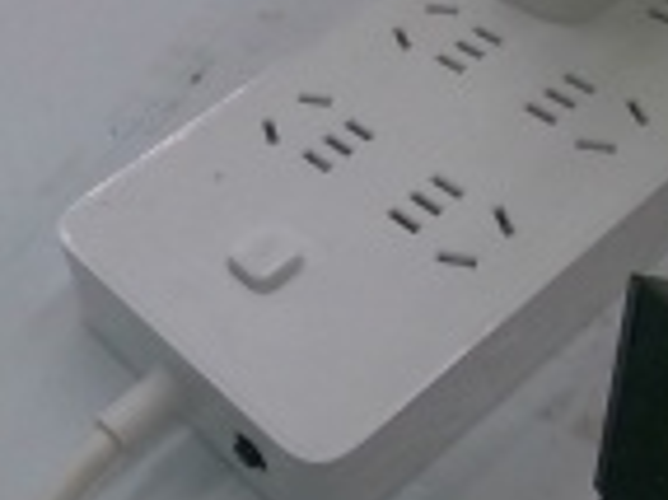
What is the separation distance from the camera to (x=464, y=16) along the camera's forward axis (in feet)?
0.834

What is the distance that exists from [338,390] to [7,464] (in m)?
0.078

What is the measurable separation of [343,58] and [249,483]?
104 mm

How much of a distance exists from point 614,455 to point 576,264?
9.5cm

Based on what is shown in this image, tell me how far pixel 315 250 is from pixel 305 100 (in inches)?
1.76

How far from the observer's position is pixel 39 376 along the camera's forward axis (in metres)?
0.225

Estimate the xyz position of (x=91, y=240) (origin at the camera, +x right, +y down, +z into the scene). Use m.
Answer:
(-0.052, -0.002, 0.211)

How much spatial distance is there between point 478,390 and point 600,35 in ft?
0.303

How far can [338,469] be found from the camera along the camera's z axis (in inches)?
7.13

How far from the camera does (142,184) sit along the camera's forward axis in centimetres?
22.2

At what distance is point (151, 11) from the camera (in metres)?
0.311

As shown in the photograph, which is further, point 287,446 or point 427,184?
point 427,184

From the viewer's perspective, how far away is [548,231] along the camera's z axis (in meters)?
0.211

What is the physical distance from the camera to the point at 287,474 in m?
0.186

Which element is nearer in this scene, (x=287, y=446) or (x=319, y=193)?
(x=287, y=446)

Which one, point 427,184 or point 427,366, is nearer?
point 427,366

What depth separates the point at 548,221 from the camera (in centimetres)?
21.2

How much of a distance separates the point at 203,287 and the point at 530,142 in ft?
0.252

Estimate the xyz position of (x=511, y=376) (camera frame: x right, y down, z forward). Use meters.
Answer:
(0.035, 0.026, 0.214)

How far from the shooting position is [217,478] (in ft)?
0.681

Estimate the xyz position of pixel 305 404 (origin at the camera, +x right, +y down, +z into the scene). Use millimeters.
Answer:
(-6, 28, 185)
